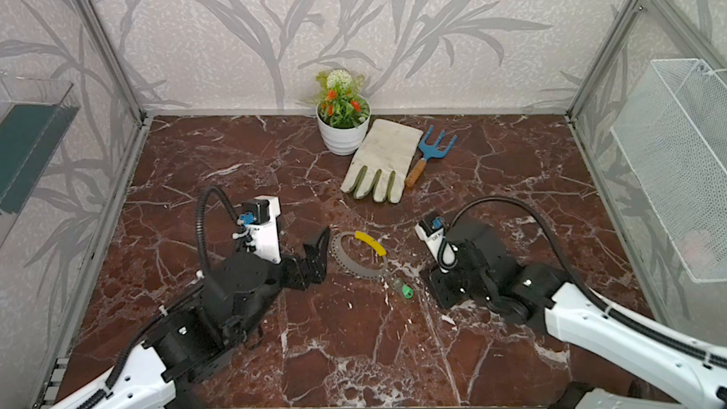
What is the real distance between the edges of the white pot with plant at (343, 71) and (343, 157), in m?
0.209
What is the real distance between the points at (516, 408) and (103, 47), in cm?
113.1
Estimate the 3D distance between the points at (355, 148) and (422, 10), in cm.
36.1
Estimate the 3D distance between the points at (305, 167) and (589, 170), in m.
0.714
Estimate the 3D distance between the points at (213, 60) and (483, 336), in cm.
87.5
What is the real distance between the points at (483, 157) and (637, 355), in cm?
69.8
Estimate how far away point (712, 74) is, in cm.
79.1
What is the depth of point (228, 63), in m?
1.165
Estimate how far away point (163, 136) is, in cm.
120.0
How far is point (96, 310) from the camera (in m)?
0.910
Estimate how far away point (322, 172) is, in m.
1.117
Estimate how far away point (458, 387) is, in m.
0.809
